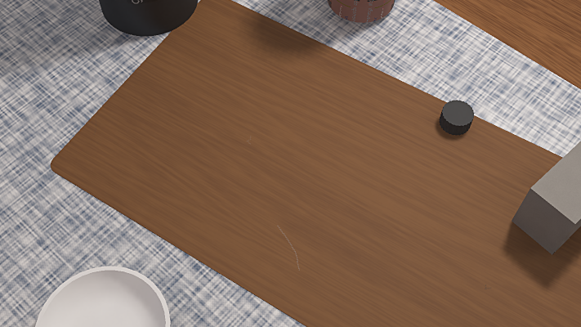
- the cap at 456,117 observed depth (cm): 59
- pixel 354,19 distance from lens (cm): 64
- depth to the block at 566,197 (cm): 51
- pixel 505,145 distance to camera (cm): 59
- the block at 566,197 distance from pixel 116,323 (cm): 32
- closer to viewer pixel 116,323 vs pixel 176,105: pixel 116,323
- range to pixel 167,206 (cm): 56
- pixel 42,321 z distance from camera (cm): 49
